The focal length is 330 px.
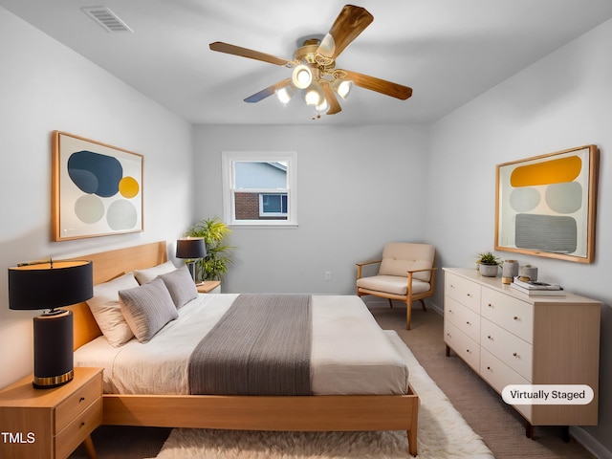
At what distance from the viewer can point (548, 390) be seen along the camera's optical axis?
208cm

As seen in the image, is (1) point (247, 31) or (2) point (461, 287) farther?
(2) point (461, 287)

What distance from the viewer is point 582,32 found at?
2240 millimetres

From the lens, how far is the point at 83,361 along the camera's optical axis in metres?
2.07

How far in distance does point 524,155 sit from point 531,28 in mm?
1030

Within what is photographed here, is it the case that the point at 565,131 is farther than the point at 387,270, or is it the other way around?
the point at 387,270

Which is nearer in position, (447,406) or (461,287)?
(447,406)

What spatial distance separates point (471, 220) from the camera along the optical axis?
147 inches

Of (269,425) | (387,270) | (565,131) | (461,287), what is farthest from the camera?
(387,270)

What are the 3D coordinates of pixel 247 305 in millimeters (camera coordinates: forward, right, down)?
(3105, -553, 715)

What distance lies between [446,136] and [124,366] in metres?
4.28

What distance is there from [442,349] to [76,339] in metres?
3.27

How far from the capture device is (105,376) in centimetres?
203

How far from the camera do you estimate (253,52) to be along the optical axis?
80.0 inches

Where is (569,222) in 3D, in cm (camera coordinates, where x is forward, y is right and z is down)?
(233, 186, -5)

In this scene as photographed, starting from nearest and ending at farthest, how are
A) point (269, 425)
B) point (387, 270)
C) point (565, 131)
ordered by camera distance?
point (269, 425) < point (565, 131) < point (387, 270)

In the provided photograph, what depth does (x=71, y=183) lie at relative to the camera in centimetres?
237

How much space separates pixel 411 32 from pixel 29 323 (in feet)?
10.3

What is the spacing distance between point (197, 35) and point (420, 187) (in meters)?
3.64

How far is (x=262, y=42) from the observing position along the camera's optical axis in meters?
2.41

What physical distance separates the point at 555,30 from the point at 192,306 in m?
3.50

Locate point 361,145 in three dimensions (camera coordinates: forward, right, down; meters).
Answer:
(4.82, 0.82, -1.22)

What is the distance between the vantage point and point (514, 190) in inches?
115
